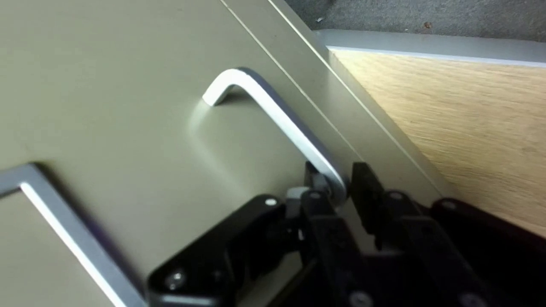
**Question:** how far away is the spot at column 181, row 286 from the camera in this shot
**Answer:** The camera is 8.0 cm from the spot at column 181, row 286.

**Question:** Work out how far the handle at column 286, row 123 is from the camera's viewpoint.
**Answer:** 15.6 cm, roughly.

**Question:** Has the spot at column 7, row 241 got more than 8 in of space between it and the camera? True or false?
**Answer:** False

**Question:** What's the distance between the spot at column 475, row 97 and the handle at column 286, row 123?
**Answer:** Roughly 24.7 cm in a straight line.

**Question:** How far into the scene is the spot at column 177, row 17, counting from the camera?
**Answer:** Estimated at 20.2 cm.

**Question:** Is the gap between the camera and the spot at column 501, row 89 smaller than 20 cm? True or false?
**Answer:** False

